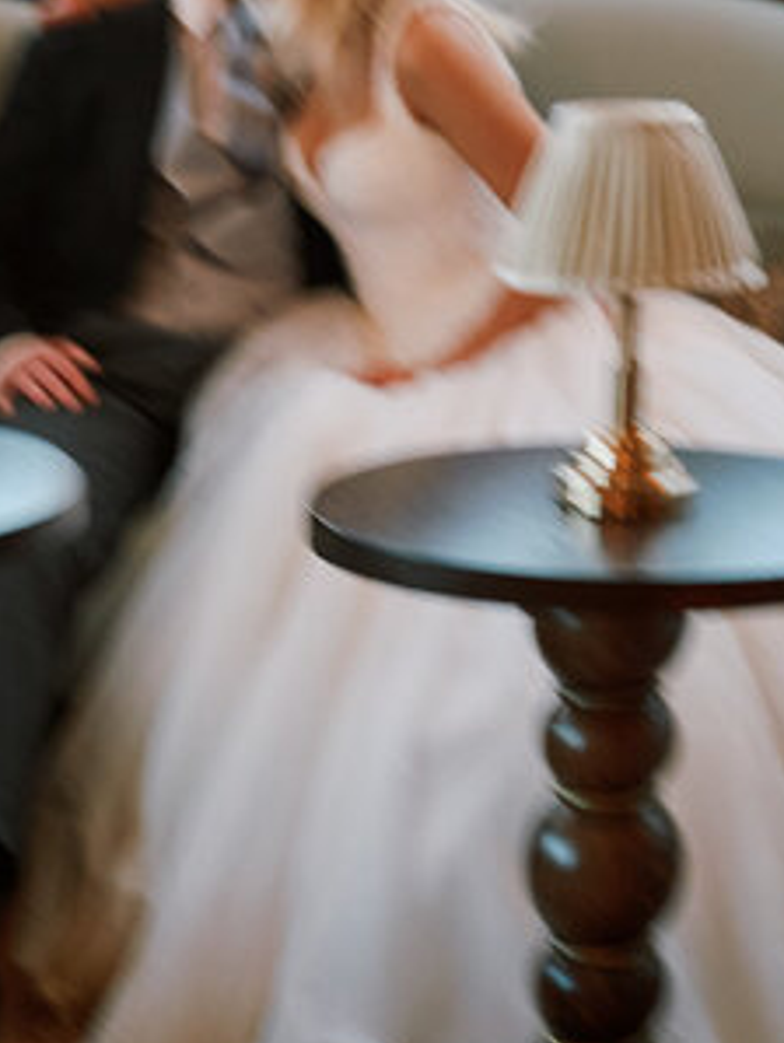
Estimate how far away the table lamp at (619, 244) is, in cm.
197.8
